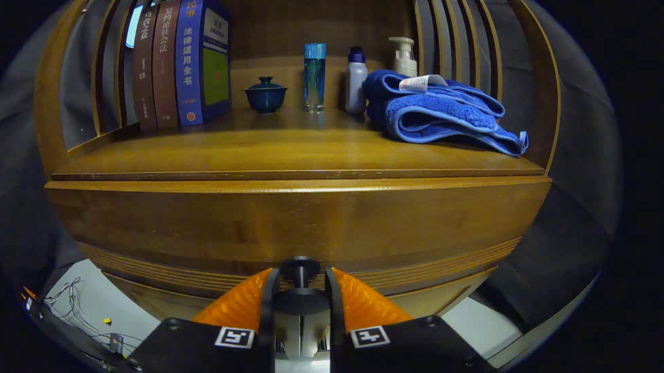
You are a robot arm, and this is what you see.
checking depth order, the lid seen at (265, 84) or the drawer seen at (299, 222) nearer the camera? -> the drawer
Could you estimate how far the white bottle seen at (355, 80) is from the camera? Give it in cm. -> approx. 32.7 cm
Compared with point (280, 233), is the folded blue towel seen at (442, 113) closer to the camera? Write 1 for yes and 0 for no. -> 0
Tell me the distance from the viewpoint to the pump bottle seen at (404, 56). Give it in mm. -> approx. 331 mm
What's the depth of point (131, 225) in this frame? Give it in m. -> approx. 0.114 m
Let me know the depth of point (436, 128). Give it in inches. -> approx. 7.5 in
